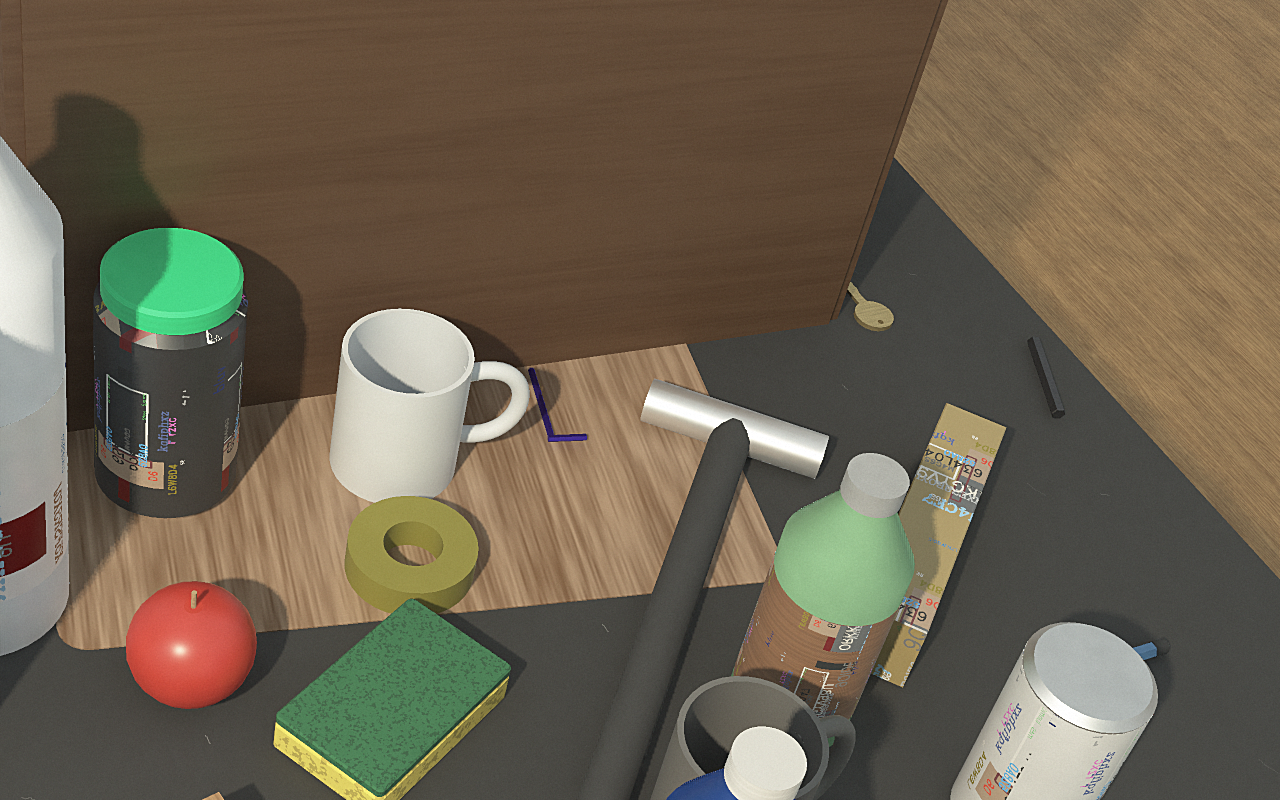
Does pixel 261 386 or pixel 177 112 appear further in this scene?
pixel 261 386

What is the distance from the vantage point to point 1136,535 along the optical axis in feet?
3.730

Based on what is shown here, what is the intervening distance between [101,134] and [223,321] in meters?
0.107

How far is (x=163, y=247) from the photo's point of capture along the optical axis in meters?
0.931

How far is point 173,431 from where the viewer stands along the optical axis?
0.946 meters

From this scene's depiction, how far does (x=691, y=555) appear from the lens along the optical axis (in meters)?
1.016

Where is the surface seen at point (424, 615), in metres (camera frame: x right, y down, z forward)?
(-0.110, 0.110, 0.950)

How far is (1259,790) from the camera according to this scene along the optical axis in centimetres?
100.7

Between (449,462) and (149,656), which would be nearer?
(149,656)

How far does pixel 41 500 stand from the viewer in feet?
2.830

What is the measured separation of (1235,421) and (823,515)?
157.9 centimetres

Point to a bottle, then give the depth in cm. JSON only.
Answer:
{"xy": [833, 590], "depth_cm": 88.3}

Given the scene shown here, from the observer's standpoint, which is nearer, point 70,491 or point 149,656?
point 149,656

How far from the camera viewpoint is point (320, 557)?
3.271 feet

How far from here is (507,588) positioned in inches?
39.63

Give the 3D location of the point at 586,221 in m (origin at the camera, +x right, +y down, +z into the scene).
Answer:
(-0.031, -0.103, 1.075)

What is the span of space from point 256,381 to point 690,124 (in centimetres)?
28.6

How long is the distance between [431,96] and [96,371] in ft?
0.726
